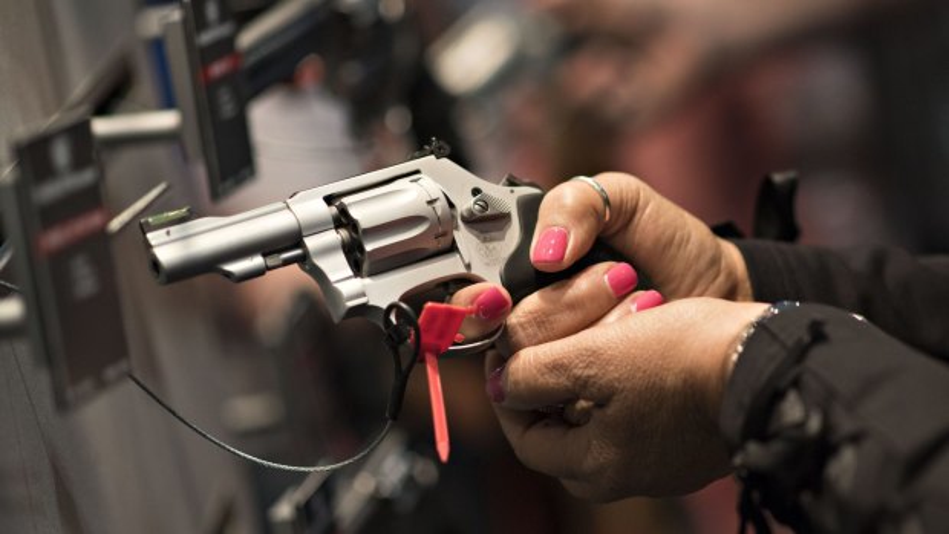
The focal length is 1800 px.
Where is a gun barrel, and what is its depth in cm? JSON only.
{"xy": [221, 240], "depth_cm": 89.0}
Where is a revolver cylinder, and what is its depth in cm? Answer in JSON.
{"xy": [394, 225], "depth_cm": 93.1}
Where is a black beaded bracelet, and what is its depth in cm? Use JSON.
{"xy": [753, 328], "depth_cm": 87.6}
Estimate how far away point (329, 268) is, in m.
0.922
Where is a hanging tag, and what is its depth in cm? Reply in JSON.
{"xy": [433, 348], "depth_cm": 93.3}
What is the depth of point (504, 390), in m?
0.985
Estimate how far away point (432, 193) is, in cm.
95.0
